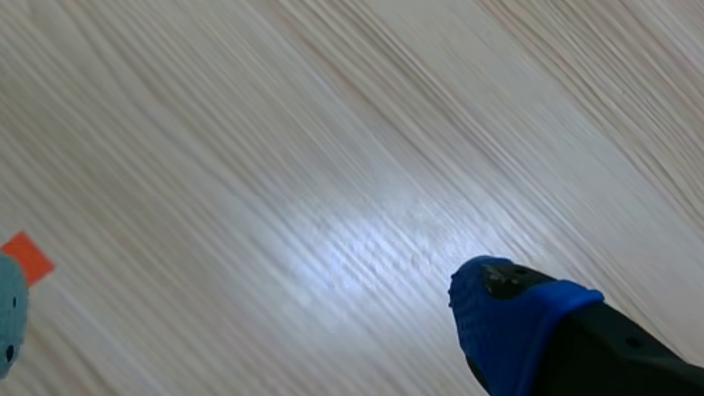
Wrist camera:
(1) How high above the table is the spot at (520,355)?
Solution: It's 14.2 cm up.
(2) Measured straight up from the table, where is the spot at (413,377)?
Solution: It's 0.0 cm up.
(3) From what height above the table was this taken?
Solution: The camera is at 22.7 cm.
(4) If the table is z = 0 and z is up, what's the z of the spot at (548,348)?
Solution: Its height is 14.7 cm.
